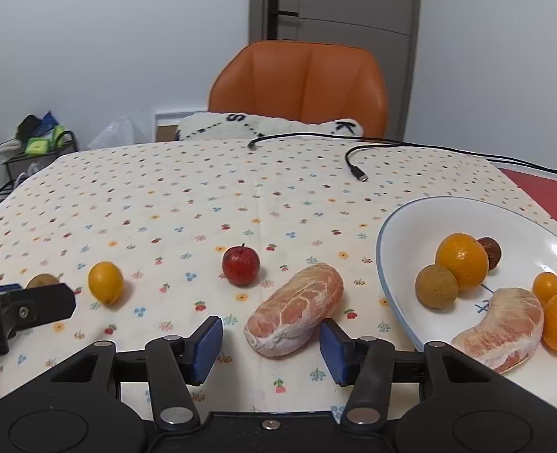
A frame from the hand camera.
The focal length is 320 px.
Compare the depth of the little red apple-like fruit near (x=240, y=265) and the peeled pomelo segment near (x=296, y=309); which is closer to the camera?
the peeled pomelo segment
Checking: how far is the peeled pomelo segment near (x=296, y=309) from the point at (x=33, y=265) (mm)?
213 mm
For the point at (x=178, y=117) and the white plate near (x=402, y=239), whose distance to the camera is larger?
the point at (x=178, y=117)
Please report the distance between the lens and the point at (x=33, y=265). In mm, please.
201 mm
Please tell me the depth of the point at (x=216, y=368) as seen from the camera. In mm, please.
147 mm
So how far away from us is the point at (x=409, y=44) in this picture (mm)?
1429 mm
the depth at the point at (x=299, y=255) (mm)?
228 mm
camera to the point at (x=61, y=189) distance pls
In mm, please.
317 mm
